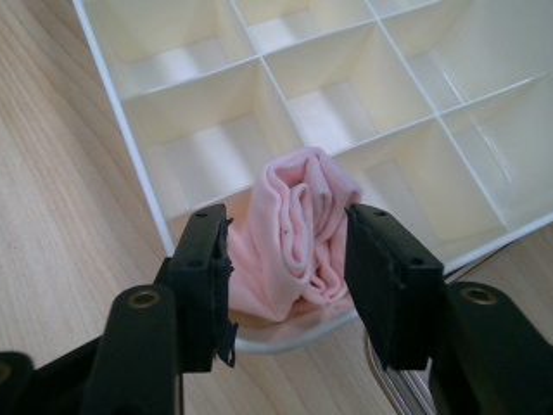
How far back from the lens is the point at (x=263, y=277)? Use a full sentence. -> From the viewpoint of this photo, the point at (x=263, y=277) is 0.153 m away.
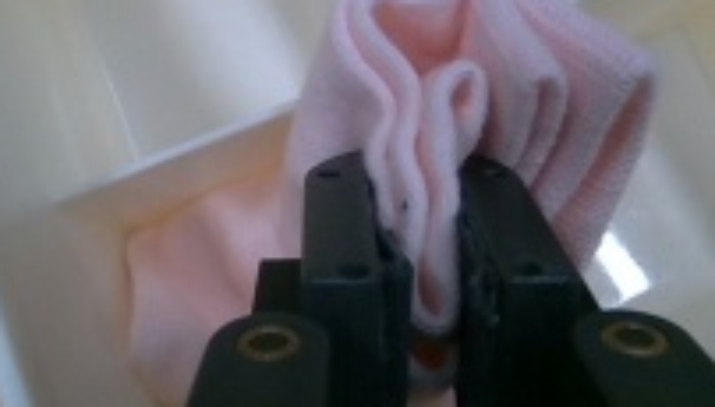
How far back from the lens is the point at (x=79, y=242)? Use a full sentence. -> From the viewpoint of this photo, the point at (x=79, y=242) is 0.120 m away.
